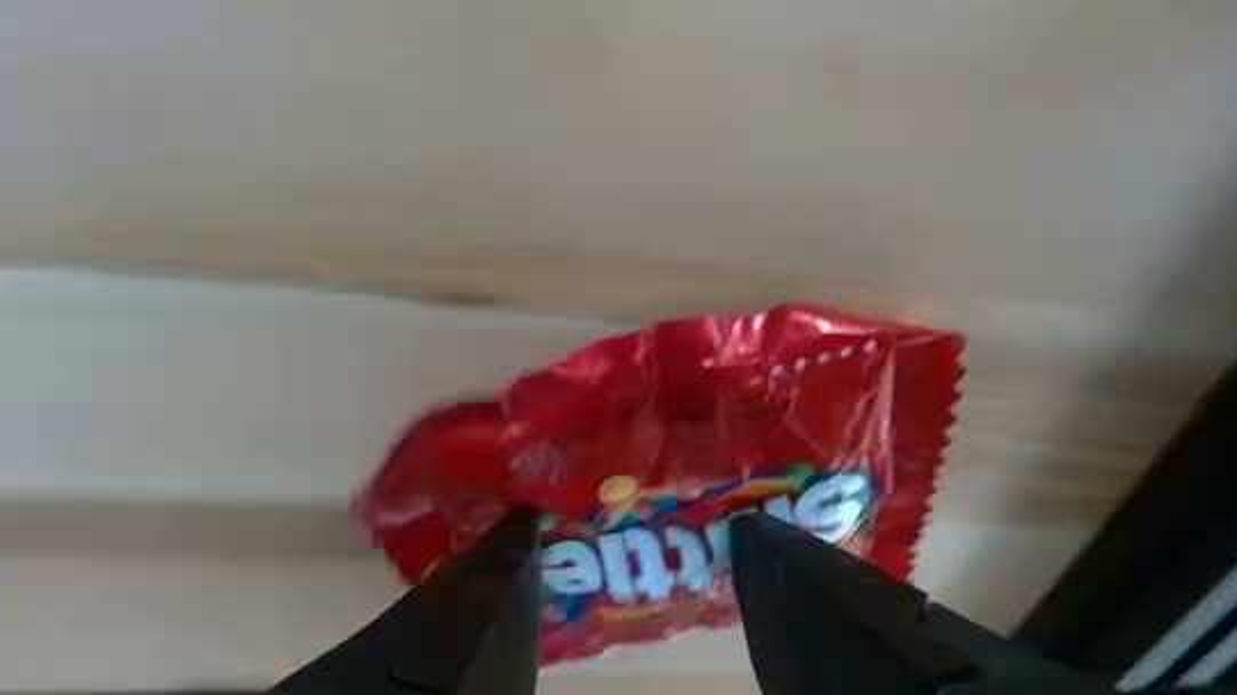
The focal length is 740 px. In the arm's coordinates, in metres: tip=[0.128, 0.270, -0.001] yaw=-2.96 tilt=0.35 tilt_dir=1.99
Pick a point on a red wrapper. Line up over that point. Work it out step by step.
Red wrapper: at (716, 414)
Where the gripper would land: (647, 509)
Gap right in the image ≈ 0.009 m
Gap up in the image ≈ 0.017 m
Image right, in the arm's axes = (cos(yaw), sin(yaw)) = (cos(-2.96), sin(-2.96)) = (-0.984, -0.181)
Image up, in the arm's axes = (-sin(yaw), cos(yaw)) = (0.181, -0.984)
Move = gap right · image right + gap up · image up = 0.009 · (-0.984, -0.181) + 0.017 · (0.181, -0.984) = (-0.006, -0.018) m
Target = tip + move = (0.128, 0.270) + (-0.006, -0.018) = (0.122, 0.252) m
Length of the move = √((-0.006)² + (-0.018)²) = 0.019 m
Lined up before the move (within 0.02 m)? 0.019 < 0.02, so yes
